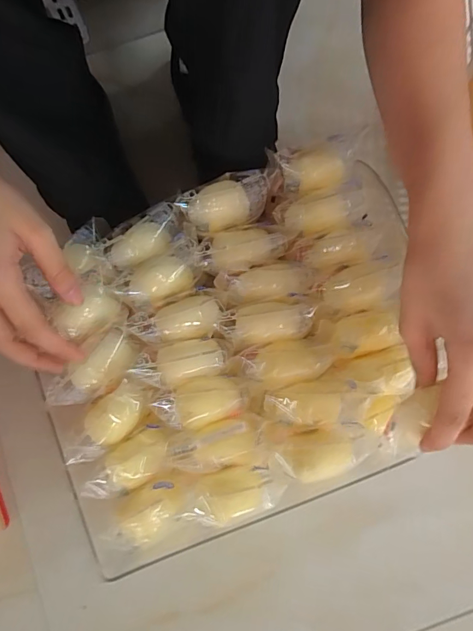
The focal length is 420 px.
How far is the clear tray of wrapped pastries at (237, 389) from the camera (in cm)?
36.0
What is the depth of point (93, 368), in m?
0.34
